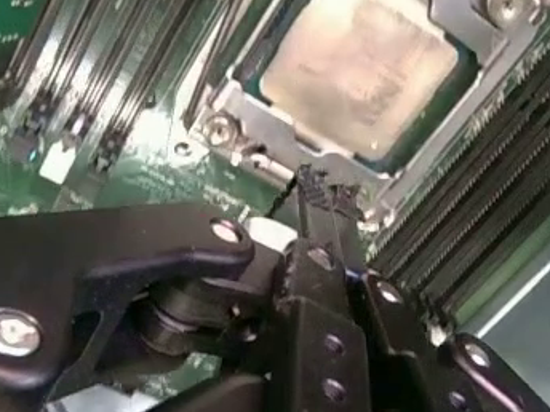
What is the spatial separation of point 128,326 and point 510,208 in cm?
14.0

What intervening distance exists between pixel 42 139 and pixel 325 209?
0.079 meters

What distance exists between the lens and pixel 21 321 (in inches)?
2.77

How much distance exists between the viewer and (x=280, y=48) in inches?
6.67

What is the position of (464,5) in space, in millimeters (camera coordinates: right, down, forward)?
(49, -52, 168)

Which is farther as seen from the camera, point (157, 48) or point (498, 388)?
point (157, 48)

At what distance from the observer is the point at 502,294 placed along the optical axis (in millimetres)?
217

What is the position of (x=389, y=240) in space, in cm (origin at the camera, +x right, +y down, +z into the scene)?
(3.7, 1.1, 20.7)

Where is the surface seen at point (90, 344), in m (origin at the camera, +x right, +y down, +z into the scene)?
(-0.027, 0.020, 0.092)

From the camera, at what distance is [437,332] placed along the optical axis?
20.9cm

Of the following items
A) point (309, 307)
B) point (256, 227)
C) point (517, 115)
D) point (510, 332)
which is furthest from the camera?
point (510, 332)

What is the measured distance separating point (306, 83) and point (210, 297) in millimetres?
85

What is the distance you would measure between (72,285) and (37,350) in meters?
0.014

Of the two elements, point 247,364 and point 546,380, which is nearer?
point 247,364

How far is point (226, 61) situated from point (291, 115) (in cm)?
2.3

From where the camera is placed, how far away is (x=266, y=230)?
0.135m

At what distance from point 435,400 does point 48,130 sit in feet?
0.420

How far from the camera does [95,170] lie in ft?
0.570

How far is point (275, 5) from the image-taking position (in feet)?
0.548

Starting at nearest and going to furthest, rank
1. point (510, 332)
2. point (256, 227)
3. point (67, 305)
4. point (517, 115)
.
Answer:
point (67, 305)
point (256, 227)
point (517, 115)
point (510, 332)

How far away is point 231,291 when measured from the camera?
109mm

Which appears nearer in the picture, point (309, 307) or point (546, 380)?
point (309, 307)

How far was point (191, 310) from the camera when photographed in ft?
0.347
